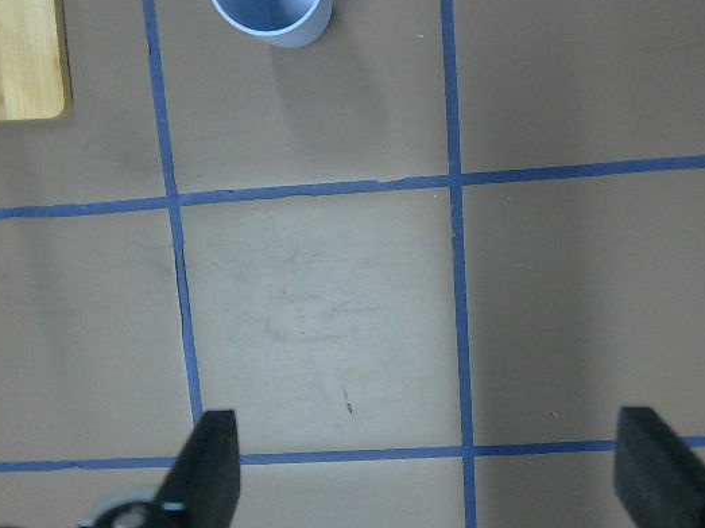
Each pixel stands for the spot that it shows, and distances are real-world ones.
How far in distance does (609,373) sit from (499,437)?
0.109m

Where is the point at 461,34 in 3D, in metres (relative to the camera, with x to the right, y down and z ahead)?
(0.086, -0.181, 0.494)

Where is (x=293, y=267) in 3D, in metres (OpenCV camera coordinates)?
(-0.050, 0.003, 0.539)

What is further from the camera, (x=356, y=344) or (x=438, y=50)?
(x=356, y=344)

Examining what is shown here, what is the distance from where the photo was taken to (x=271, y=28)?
19.92 inches

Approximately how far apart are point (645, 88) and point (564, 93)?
63mm

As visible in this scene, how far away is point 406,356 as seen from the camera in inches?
21.29

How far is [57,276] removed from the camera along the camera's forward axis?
1.843ft

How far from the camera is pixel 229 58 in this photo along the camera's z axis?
51.7cm

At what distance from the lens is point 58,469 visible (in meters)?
0.593

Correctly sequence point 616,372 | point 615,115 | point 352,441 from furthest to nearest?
point 352,441
point 616,372
point 615,115

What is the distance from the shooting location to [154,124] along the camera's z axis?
1.743 feet

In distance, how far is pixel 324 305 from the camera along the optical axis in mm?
541

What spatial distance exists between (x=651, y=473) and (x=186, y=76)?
486 mm

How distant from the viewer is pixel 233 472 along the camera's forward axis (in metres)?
0.141

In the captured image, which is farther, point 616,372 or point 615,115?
point 616,372

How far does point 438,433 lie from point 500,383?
0.070 metres

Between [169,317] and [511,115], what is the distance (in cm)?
33.6

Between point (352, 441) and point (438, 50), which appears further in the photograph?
point (352, 441)

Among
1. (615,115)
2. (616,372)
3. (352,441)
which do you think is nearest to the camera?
(615,115)

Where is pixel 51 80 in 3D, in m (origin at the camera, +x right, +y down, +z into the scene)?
(-0.245, -0.150, 0.525)

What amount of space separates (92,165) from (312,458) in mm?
317

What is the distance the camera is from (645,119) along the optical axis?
0.489m
